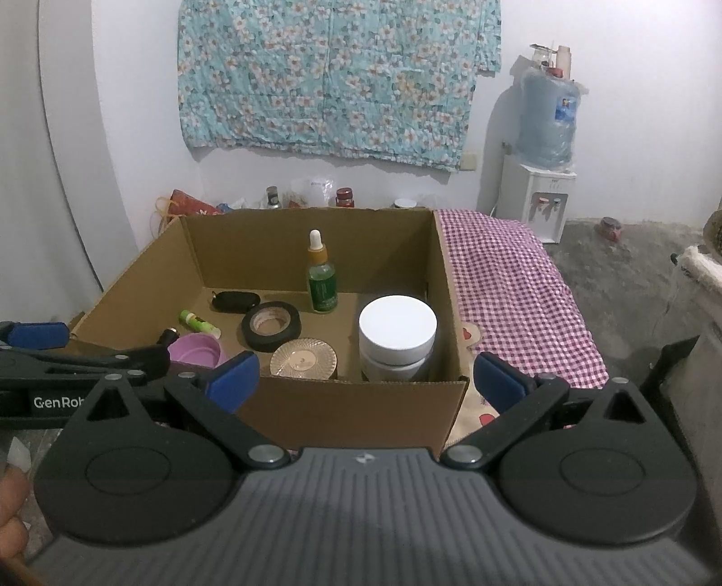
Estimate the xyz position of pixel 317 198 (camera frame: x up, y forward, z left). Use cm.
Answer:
(36.2, 148.2, 22.5)

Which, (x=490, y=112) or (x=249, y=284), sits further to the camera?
(x=490, y=112)

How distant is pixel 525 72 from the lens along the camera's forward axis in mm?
1141

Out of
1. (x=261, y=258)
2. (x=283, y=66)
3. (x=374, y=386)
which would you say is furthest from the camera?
(x=283, y=66)

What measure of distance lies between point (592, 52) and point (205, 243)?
5.843 feet

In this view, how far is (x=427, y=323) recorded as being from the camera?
0.787ft

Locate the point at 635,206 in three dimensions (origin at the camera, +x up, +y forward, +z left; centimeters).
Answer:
(44.2, 153.8, -162.8)

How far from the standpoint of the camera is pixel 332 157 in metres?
1.425

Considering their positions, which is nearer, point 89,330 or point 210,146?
point 89,330

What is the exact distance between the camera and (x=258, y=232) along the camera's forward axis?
0.393 m

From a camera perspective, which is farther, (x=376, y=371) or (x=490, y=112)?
(x=490, y=112)

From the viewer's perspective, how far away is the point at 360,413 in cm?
20.0

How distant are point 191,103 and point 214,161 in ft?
1.007

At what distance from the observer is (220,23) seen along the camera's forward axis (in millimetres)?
1017

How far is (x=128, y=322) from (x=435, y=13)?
1.456 m

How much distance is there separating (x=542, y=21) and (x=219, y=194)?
173.6 centimetres

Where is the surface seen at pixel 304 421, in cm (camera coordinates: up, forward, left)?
(-9.5, 20.9, 4.2)

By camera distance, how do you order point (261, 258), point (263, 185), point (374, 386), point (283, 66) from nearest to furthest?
point (374, 386) → point (261, 258) → point (283, 66) → point (263, 185)

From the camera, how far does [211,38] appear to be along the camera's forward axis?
105.2 centimetres

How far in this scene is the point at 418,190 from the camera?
60.33 inches

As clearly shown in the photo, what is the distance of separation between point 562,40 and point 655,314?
1300 millimetres

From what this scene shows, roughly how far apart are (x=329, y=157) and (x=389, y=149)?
0.868 ft

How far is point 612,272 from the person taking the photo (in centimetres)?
130.7
